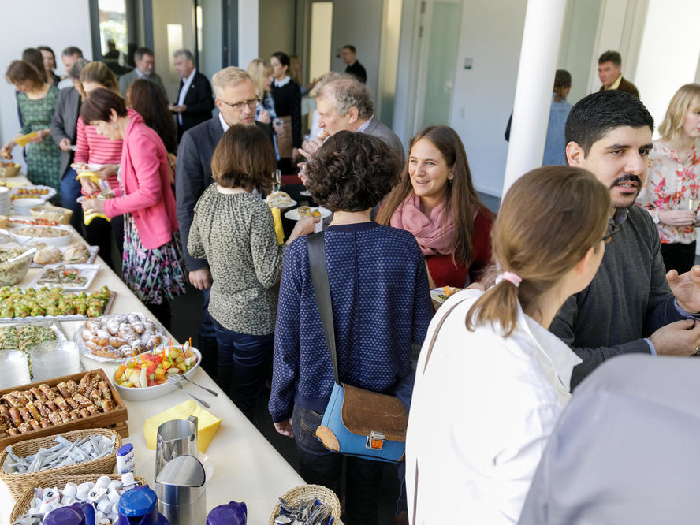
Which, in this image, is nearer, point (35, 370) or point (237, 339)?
point (35, 370)

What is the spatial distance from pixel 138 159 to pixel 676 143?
9.35ft

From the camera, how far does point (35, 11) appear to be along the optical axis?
6.45 metres

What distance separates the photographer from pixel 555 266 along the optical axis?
95 cm

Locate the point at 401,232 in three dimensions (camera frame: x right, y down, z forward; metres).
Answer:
(0.15, -0.09, 1.68)

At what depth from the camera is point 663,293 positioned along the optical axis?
1632mm

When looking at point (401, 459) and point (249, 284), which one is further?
point (249, 284)

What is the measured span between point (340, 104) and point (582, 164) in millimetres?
1450

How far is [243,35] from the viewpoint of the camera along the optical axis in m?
7.36

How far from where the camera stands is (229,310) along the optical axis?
2376 mm

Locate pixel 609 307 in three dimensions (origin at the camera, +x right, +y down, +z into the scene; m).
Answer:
(0.66, 0.11, 1.45)

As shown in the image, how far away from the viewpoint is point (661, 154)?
10.3 ft

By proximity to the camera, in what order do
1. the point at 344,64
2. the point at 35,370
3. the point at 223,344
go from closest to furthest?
the point at 35,370, the point at 223,344, the point at 344,64

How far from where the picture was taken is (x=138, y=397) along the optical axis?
1.80 meters

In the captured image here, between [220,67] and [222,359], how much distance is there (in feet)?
21.1

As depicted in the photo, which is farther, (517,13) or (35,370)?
(517,13)

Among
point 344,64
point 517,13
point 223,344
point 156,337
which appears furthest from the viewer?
point 344,64

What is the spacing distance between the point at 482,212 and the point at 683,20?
17.5ft

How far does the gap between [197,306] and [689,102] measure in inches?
133

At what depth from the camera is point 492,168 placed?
808 cm

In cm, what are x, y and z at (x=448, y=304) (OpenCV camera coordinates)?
(19, 8, 110)

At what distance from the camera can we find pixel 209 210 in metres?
2.31

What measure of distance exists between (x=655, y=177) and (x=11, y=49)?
672 centimetres
